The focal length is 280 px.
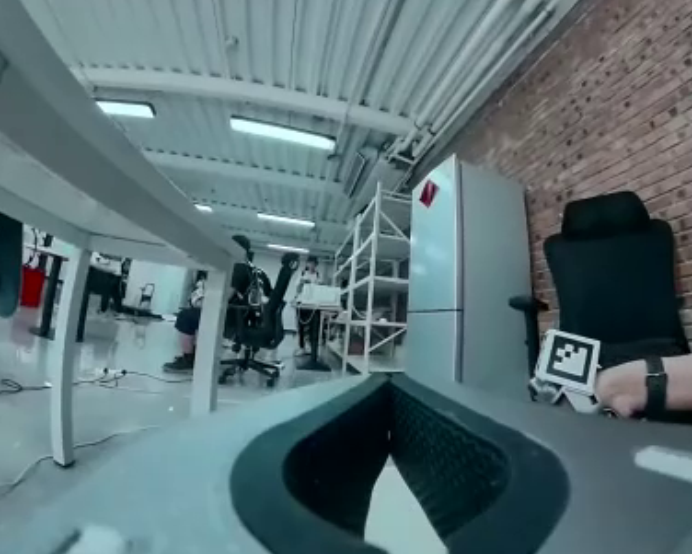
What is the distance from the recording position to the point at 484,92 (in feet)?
6.11

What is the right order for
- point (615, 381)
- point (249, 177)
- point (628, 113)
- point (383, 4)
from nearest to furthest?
point (615, 381), point (628, 113), point (383, 4), point (249, 177)

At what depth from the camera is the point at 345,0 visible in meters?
1.55

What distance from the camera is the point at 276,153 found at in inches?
152.62

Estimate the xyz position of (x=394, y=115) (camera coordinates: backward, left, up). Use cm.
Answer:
(-277.9, -52.0, 182.9)

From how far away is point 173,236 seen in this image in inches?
17.69

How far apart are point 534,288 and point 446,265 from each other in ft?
1.96

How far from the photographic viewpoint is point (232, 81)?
248.8cm

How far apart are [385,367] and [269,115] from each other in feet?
10.27

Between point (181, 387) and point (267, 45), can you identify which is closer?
point (181, 387)

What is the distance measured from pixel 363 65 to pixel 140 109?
2.58 metres

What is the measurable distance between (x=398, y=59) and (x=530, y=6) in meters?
1.29

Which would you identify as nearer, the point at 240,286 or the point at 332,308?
the point at 240,286

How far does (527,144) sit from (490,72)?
0.73 meters

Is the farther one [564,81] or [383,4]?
[383,4]

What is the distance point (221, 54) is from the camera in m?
2.17

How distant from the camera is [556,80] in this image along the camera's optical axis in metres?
1.16

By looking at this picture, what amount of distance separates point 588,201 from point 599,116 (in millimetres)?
557

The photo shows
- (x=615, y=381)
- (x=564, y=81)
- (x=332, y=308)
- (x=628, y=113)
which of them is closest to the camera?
(x=615, y=381)

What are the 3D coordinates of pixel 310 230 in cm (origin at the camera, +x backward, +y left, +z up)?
(-523.1, 69.0, 86.4)

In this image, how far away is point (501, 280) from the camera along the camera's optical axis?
1290mm

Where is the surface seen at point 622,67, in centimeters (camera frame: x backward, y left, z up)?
(-71.4, -132.9, 99.0)

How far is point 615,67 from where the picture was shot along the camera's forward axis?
75.3cm
